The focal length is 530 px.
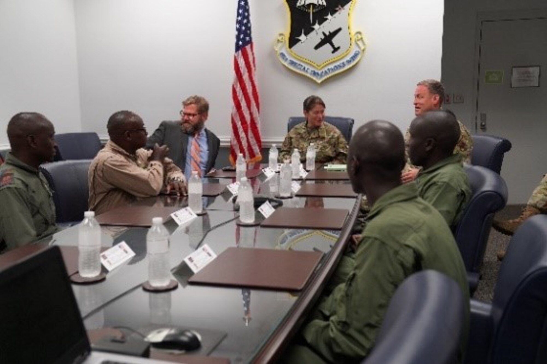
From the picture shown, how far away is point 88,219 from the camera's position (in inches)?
65.6

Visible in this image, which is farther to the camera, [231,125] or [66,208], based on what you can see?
[231,125]

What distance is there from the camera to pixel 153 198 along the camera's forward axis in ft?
9.41

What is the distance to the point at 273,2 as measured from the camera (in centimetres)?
543

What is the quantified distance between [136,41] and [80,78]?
783mm

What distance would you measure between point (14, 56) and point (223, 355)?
4653 millimetres

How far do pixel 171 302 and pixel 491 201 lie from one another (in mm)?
1447

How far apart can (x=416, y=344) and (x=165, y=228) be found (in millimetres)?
1162

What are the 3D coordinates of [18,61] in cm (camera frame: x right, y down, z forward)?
(-235, -111, 488)

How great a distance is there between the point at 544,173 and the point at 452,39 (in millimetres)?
1922

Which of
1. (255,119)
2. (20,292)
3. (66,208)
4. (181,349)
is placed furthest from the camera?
(255,119)

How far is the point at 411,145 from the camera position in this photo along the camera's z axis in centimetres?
244

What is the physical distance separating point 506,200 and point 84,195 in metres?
2.37

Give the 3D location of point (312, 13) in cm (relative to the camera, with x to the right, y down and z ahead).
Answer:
(39, -171, 538)

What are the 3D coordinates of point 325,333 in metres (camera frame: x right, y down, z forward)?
(0.13, 0.38, 1.34)

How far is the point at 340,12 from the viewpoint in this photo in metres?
5.33

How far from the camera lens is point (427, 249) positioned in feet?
4.22

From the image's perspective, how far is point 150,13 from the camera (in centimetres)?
570

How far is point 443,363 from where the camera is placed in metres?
0.58

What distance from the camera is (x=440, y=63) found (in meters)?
5.20

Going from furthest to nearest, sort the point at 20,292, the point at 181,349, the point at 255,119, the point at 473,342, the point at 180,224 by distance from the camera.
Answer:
the point at 255,119 > the point at 180,224 > the point at 473,342 > the point at 181,349 > the point at 20,292

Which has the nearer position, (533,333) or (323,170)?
(533,333)

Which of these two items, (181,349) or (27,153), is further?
(27,153)
